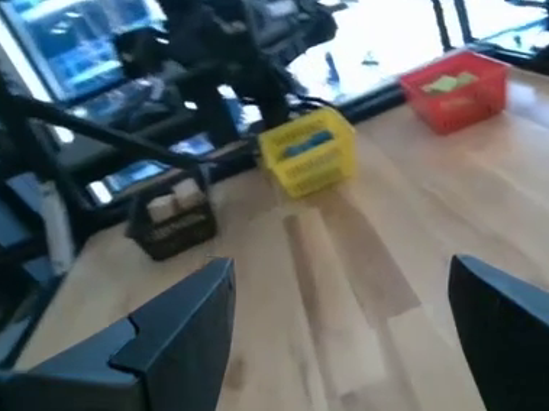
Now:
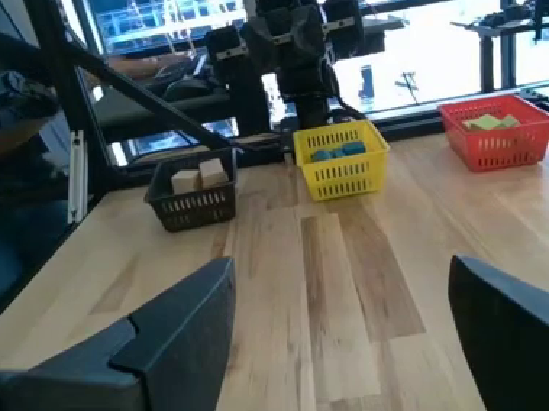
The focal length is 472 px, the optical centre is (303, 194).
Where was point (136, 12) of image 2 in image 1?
[89, 49]
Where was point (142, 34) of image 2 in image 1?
[100, 69]
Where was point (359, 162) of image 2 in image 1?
[329, 150]
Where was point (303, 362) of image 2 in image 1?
[308, 364]
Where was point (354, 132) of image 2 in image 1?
[318, 122]
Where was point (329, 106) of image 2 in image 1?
[288, 101]
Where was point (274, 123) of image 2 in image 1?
[243, 130]
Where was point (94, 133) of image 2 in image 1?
[64, 181]
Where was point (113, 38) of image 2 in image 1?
[71, 80]
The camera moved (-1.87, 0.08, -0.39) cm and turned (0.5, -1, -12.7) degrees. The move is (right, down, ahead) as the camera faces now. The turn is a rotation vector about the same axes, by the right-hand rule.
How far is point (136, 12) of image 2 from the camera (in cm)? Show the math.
Same point in image 1: (89, 49)
Lens distortion: small
Corrected for the turn = (89, 49) rotated by (-0.5, 1, 12.7) degrees = (136, 12)
Disparity in x = 136 − 136 = 0 px, too small to triangulate
Estimated depth ≈ 353.8 cm
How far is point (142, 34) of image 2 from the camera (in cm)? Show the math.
Same point in image 1: (100, 69)
Lens distortion: small
Corrected for the turn = (100, 69) rotated by (-0.5, 1, 12.7) degrees = (142, 34)
Disparity in x = 142 − 142 = 0 px, too small to triangulate
Estimated depth ≈ 359.4 cm
